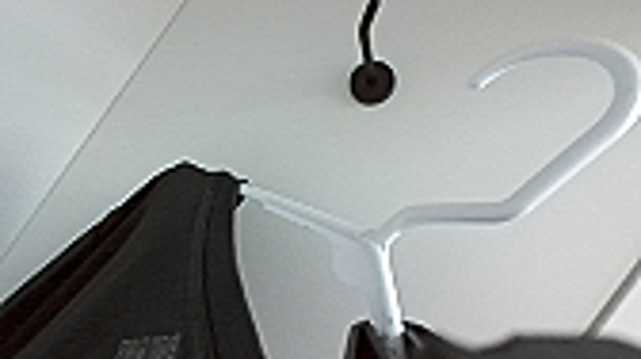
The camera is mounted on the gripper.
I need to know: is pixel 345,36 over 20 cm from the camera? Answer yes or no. yes
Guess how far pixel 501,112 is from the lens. about 29.8 cm
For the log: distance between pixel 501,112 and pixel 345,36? about 16.3 cm
